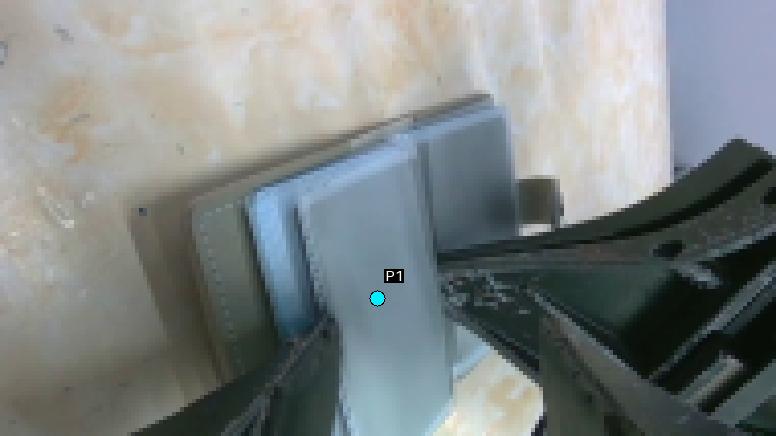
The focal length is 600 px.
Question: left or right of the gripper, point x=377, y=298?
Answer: left

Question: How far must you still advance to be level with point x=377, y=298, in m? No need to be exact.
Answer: ~0.02 meters

